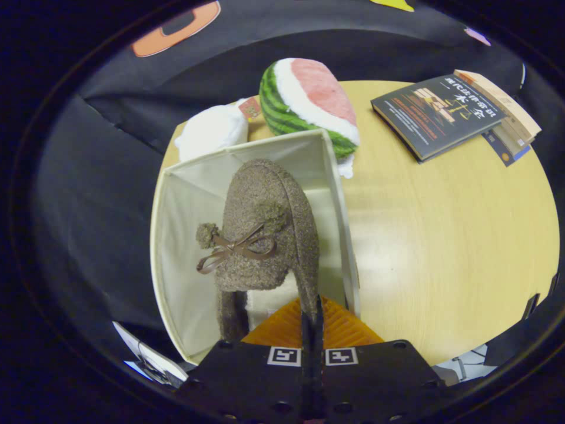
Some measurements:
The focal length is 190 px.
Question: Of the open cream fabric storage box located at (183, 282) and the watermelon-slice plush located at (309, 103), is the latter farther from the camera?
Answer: yes

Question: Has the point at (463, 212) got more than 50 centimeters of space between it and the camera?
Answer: no

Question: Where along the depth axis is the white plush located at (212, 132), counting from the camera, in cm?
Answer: Estimated at 28.2 centimeters.

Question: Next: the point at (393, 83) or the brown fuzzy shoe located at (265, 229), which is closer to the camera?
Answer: The brown fuzzy shoe located at (265, 229) is the nearer one.

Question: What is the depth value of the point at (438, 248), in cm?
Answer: Close to 21.8 centimeters.

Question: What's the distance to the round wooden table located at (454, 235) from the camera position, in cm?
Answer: It's about 21.3 centimeters away.

